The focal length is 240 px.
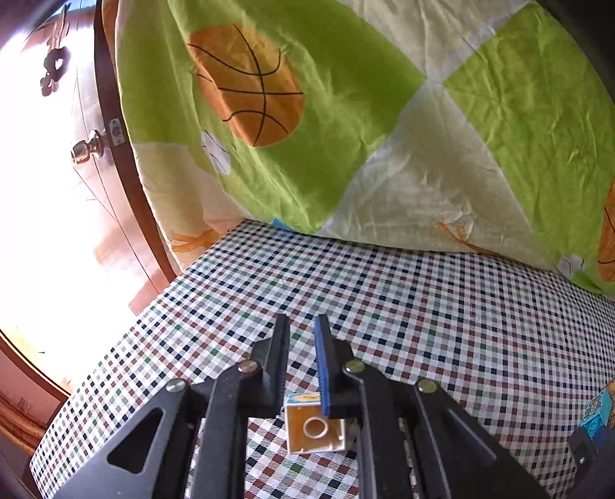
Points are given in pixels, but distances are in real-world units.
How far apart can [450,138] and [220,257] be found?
0.30 m

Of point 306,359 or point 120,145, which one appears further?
point 120,145

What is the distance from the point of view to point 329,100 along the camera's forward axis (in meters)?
0.18

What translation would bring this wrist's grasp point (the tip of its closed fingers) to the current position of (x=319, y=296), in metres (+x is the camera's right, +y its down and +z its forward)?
(0.019, -0.001, 0.100)

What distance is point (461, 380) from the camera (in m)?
0.14

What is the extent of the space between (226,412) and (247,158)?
0.26m

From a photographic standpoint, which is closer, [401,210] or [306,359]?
[306,359]

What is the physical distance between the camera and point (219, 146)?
0.26 meters

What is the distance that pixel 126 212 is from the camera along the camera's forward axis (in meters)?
0.39

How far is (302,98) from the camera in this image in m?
0.19

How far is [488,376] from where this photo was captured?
13.4 centimetres

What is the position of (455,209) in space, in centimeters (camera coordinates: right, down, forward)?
(16.8, -5.7, 21.1)

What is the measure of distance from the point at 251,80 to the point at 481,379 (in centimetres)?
35.4

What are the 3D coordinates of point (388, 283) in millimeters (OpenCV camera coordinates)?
(93, 22, 235)

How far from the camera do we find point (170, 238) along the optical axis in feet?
1.23

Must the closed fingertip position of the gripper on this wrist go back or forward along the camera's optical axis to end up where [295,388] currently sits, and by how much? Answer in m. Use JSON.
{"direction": "forward", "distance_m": 0.030}

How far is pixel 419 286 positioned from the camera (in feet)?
0.74

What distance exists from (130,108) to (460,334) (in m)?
0.50

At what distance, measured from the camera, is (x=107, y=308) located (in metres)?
0.98

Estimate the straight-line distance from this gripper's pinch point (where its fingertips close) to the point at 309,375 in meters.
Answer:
0.07

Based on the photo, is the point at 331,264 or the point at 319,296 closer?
the point at 319,296

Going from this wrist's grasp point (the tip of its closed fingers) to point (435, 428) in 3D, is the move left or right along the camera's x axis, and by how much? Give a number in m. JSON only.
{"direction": "right", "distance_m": 0.038}

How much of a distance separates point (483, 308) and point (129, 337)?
38.5 cm

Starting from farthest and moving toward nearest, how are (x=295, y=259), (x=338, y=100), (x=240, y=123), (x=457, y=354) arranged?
1. (x=295, y=259)
2. (x=240, y=123)
3. (x=338, y=100)
4. (x=457, y=354)

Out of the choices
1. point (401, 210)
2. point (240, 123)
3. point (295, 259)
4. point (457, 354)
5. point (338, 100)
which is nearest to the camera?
point (457, 354)

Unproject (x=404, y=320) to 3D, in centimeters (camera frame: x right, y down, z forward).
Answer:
(9.6, 5.4, 19.7)

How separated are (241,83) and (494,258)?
0.37 meters
